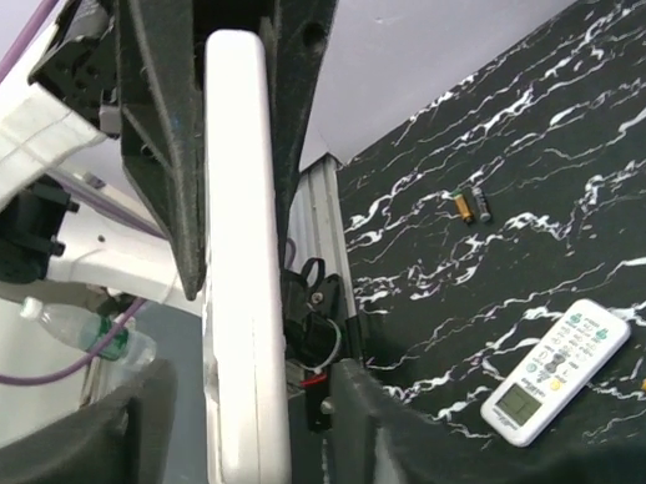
- How much lateral travel brings the tool tip in line with the white remote control near (576, 346)? In centimeters, please.
= right 25.2
- How far ahead of your fingertips is the white remote control near (576, 346), counting only the way the gripper faces? In centimeters, please. Digits only.
= 16.9
